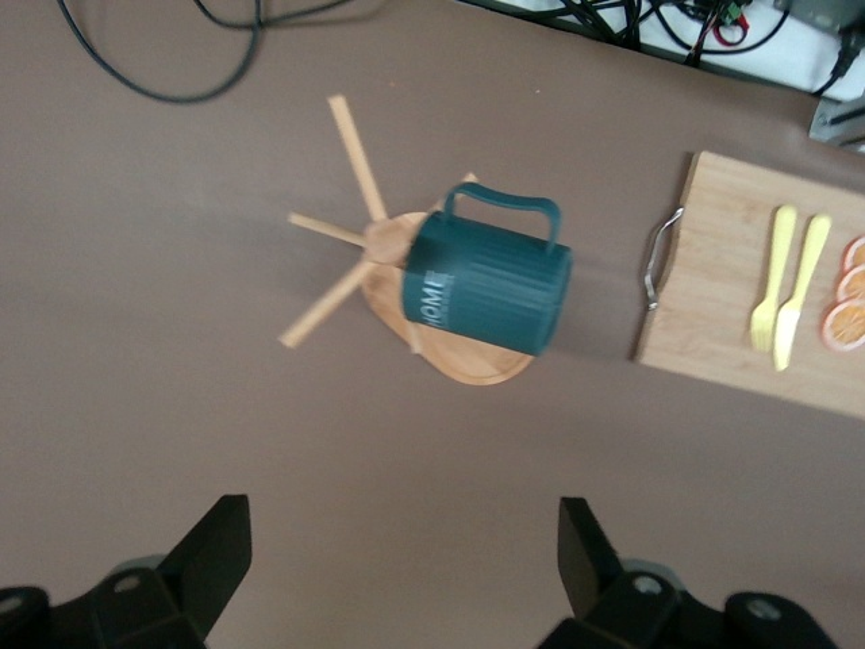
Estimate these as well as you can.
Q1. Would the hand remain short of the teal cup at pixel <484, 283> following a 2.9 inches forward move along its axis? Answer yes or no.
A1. Yes

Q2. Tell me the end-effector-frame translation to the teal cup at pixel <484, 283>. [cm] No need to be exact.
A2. 4 centimeters right, then 8 centimeters up, then 17 centimeters forward

